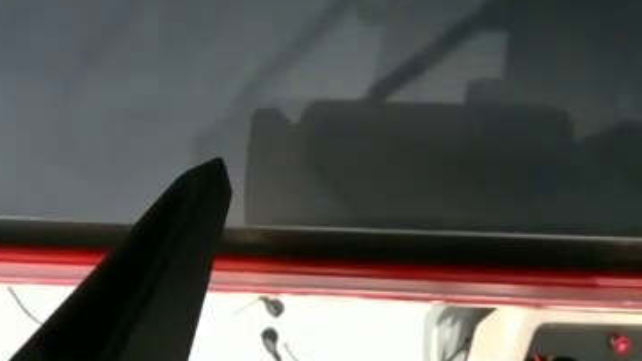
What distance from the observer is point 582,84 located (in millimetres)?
140

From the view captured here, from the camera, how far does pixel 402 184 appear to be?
0.153 meters

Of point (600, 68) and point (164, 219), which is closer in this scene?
point (164, 219)

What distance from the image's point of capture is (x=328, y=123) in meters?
0.155

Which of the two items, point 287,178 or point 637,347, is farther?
point 637,347

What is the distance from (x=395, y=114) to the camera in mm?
152

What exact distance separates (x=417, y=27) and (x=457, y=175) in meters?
0.039

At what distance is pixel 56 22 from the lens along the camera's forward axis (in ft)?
0.559

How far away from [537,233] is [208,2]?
0.346ft

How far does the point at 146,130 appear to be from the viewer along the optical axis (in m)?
0.166

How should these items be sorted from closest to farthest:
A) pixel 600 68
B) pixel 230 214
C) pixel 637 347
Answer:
1. pixel 600 68
2. pixel 230 214
3. pixel 637 347

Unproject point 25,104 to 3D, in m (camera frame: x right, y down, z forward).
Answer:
(-0.079, -0.020, 0.174)

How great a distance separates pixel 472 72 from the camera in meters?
0.146

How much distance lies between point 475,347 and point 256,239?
776 millimetres

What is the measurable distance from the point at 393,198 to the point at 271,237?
0.119 ft

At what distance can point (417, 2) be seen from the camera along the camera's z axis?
148 millimetres

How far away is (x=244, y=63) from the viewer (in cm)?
15.9

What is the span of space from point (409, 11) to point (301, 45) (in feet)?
0.096

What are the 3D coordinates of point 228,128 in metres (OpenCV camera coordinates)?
(-0.024, -0.013, 0.161)

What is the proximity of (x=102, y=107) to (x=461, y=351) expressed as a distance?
844mm

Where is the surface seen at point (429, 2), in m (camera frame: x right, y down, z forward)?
(0.028, -0.045, 0.147)

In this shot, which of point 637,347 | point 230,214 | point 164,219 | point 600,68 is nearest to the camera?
point 164,219

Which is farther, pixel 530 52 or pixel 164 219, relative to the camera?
pixel 530 52
